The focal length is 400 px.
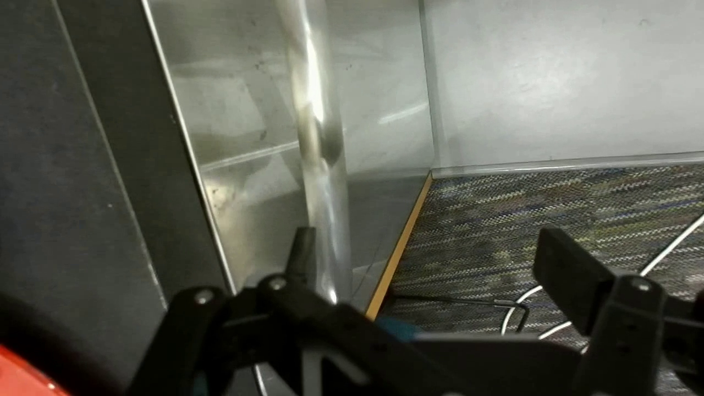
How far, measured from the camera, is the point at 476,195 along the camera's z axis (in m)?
1.009

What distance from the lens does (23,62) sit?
0.508 ft

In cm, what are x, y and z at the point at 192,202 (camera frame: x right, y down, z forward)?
(-8.0, 0.2, 20.1)

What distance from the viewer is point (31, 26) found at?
0.148 m

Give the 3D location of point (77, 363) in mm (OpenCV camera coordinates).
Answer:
(-154, 92, 226)

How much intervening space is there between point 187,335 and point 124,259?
0.107 m

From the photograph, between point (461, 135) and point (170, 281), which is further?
point (461, 135)

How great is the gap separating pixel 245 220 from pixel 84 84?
110mm

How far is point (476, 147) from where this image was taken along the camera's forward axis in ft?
3.168

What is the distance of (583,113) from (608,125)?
58 millimetres

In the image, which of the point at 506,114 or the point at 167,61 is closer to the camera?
the point at 167,61

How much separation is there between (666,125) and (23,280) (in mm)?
1053

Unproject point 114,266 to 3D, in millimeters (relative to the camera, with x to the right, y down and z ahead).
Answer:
(-109, 31, 185)

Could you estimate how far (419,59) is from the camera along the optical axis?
32.58 inches

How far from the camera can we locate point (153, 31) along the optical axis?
0.181 meters

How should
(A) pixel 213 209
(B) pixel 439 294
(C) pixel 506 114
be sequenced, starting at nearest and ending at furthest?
1. (A) pixel 213 209
2. (C) pixel 506 114
3. (B) pixel 439 294

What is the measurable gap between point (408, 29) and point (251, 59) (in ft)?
1.863

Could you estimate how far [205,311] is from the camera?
103mm

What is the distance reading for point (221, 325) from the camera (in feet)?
0.335

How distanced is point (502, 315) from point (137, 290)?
3.626ft

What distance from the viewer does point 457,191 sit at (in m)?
1.019

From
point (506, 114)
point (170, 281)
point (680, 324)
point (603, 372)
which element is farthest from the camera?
point (506, 114)

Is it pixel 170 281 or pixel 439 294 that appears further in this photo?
pixel 439 294
